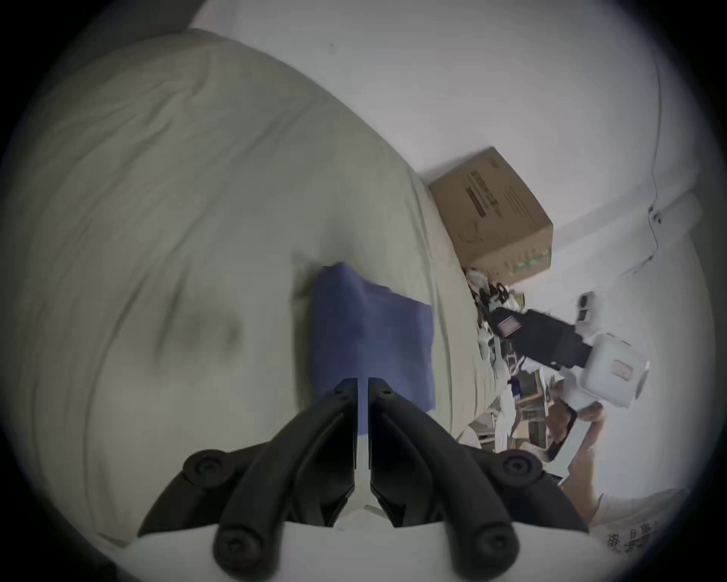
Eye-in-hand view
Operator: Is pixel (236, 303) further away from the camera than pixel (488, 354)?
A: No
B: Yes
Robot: A
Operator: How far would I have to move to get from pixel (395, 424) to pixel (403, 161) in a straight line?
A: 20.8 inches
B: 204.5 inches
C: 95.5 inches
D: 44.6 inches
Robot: D
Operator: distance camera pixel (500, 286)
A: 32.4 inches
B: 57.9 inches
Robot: A
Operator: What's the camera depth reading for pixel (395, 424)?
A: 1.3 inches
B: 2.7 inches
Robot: B
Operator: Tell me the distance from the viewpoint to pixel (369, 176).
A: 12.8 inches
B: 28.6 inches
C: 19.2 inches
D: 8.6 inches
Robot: C
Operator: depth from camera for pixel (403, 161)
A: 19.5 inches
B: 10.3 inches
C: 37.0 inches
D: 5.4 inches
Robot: C
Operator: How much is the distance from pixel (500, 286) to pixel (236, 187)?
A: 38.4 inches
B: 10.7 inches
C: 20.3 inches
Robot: A
